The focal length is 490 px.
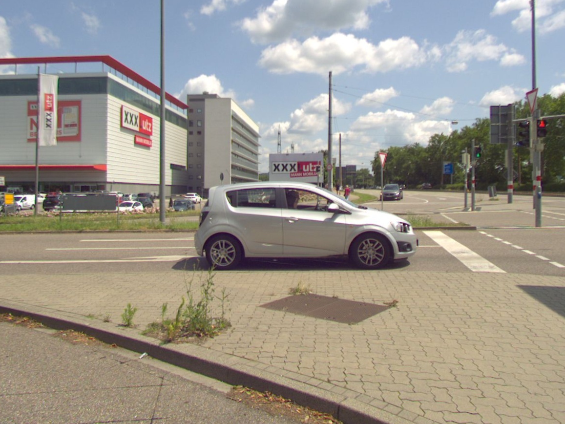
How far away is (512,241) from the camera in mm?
12165

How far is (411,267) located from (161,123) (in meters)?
10.2

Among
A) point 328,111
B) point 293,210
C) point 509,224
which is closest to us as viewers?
point 293,210

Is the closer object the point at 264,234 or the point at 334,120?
the point at 264,234

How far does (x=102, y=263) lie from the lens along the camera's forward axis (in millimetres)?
9767

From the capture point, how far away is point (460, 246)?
36.6 ft

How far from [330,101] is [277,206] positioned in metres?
38.9

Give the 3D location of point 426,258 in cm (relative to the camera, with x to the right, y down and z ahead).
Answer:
(274, 85, 953)

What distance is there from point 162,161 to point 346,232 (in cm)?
931

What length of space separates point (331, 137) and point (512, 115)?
17.5 meters

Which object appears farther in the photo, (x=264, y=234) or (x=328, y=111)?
(x=328, y=111)

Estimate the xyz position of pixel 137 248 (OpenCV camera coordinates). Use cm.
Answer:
(-356, 86, 1190)

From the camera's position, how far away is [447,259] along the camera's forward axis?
9521 mm

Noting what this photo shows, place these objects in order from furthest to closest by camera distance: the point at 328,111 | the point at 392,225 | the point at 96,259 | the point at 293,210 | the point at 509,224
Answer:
the point at 328,111 > the point at 509,224 > the point at 96,259 > the point at 293,210 > the point at 392,225

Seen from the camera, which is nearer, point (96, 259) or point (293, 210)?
point (293, 210)

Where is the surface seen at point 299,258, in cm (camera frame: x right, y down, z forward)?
(28, 75, 828)

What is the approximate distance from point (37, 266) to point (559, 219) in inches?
723

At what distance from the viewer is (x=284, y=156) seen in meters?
71.6

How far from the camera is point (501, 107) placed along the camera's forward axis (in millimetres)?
31754

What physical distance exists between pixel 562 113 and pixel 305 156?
4358 cm

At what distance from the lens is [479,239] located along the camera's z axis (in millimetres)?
12547

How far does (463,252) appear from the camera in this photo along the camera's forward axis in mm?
10359

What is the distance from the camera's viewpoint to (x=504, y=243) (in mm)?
11611
